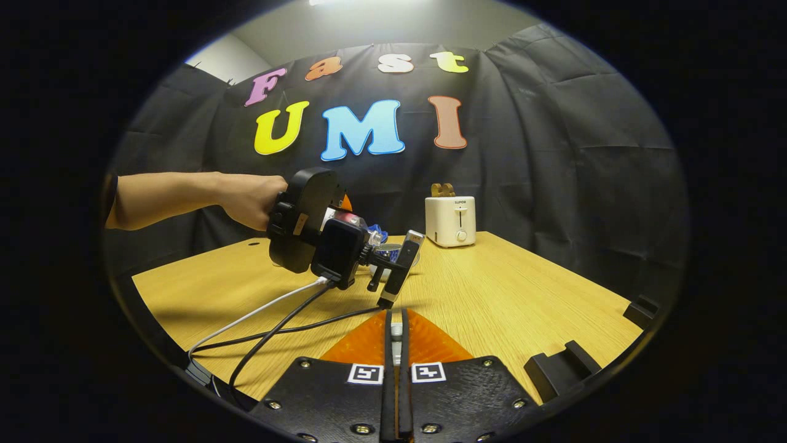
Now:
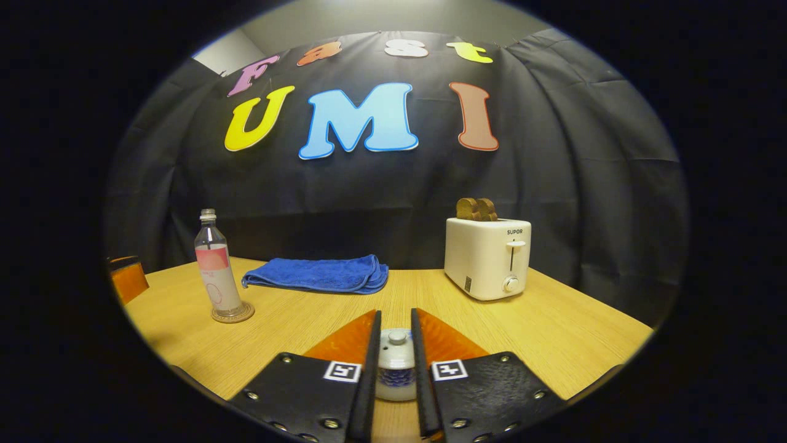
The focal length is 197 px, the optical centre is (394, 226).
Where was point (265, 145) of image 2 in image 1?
[292, 150]
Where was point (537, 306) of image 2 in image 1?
[482, 250]
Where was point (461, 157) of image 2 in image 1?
[437, 154]
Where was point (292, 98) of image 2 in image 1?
[308, 112]
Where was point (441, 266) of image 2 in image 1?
[424, 231]
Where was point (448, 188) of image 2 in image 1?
[428, 177]
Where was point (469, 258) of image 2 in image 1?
[435, 220]
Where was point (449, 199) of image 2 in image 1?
[428, 185]
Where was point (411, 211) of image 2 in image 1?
[402, 194]
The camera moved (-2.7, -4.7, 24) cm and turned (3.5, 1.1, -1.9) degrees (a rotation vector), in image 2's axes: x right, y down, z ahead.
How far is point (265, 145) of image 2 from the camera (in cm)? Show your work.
Same point in image 1: (292, 150)
Lens distortion: too large to triangulate
Depth ≈ 48.9 cm
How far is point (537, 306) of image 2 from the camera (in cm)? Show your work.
Same point in image 1: (482, 250)
Lens distortion: too large to triangulate
Depth ≈ 25.7 cm
